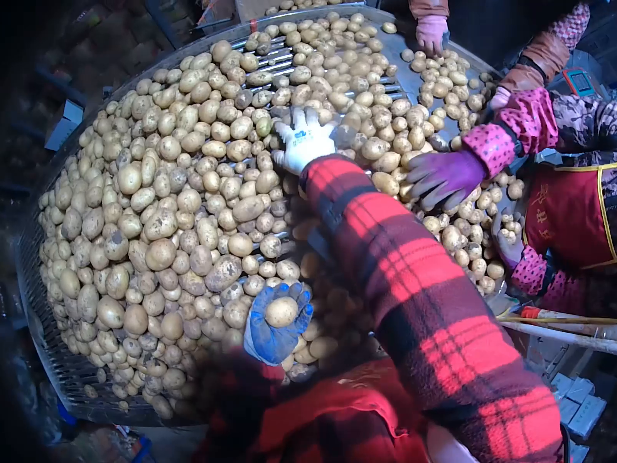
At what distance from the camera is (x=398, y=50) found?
0.537 metres

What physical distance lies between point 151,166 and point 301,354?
507 mm

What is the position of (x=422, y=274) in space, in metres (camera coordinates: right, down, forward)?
(0.099, 0.038, 0.187)

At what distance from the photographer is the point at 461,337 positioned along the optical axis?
13.7cm

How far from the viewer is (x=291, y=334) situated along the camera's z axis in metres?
0.386

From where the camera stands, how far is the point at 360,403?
17.3cm

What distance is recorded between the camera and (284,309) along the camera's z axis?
1.186 feet

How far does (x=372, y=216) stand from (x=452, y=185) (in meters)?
0.236

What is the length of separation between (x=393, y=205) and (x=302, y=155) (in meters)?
0.197

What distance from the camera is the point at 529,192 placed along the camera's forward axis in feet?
1.533

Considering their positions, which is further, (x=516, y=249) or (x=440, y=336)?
(x=516, y=249)

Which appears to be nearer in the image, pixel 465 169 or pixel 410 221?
pixel 410 221

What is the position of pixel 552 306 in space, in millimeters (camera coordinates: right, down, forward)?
(582, 175, 316)

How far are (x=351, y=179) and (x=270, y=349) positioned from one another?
289mm

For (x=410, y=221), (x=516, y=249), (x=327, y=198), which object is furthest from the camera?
(x=516, y=249)

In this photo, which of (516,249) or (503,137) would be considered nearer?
(503,137)

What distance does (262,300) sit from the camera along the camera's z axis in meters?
0.365

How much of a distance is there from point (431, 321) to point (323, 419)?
0.497ft

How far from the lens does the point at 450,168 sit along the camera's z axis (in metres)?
0.369

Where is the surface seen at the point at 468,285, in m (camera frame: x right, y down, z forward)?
(0.140, 0.047, 0.171)

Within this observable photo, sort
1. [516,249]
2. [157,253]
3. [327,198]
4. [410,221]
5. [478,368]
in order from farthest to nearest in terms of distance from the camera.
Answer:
[516,249]
[157,253]
[327,198]
[410,221]
[478,368]

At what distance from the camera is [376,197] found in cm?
26.8

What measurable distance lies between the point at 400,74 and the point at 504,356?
70.3 centimetres
